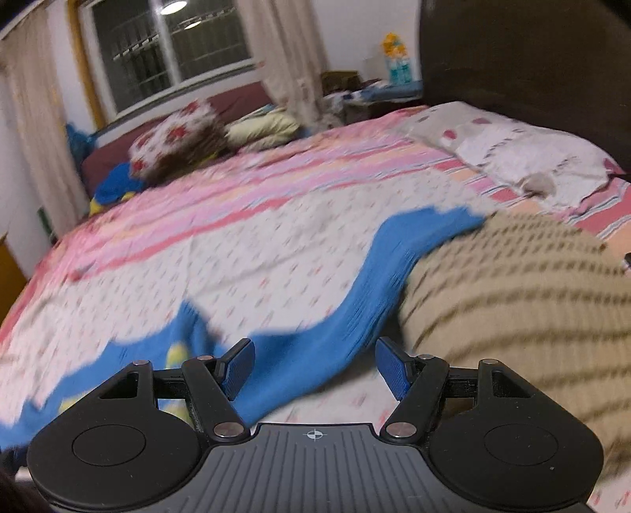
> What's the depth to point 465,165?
Approximately 24.7 inches
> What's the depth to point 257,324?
Approximately 13.9 inches
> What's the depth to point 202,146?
Approximately 60.6 inches
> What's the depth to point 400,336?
Approximately 10.9 inches
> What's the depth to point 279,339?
Approximately 11.4 inches
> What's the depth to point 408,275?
Approximately 9.1 inches
